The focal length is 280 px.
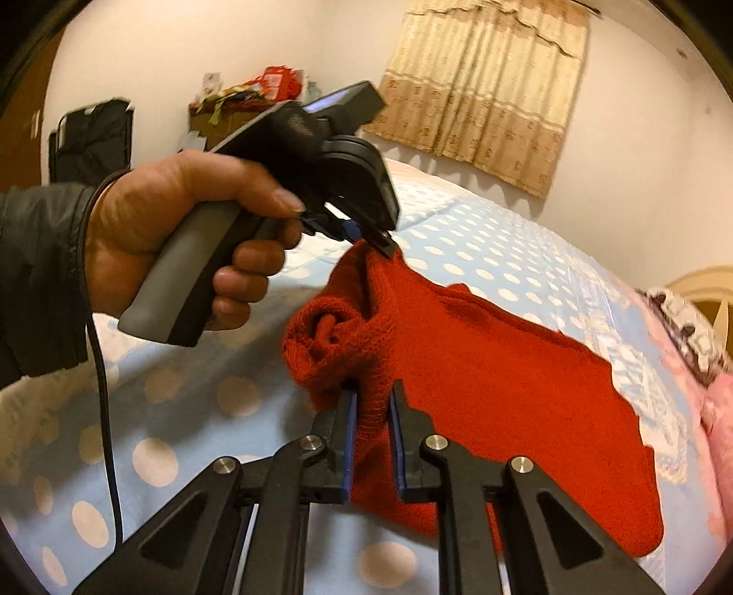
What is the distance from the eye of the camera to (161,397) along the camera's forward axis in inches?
5.53

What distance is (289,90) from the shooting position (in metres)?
1.735

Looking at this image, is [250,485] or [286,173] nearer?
[250,485]

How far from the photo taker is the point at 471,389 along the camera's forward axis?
7.86 inches

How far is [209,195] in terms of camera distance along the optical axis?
102 millimetres

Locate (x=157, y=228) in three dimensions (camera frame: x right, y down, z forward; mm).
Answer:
(-91, -37, 92)

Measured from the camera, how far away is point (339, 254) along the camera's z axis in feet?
1.123

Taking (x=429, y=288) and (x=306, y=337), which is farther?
(x=429, y=288)

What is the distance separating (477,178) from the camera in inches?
72.80

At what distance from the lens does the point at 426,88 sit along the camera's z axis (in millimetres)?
1592

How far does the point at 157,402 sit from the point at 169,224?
0.115 meters

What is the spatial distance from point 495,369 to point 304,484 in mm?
206

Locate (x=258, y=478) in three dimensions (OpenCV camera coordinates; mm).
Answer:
(-31, 45, 64)

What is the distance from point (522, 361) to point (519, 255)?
0.401 metres

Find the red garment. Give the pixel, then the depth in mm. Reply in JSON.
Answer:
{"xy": [481, 380], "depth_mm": 210}

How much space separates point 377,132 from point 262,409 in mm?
2383

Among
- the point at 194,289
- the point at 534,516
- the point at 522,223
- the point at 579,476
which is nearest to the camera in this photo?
the point at 534,516

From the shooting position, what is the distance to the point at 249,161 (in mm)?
107
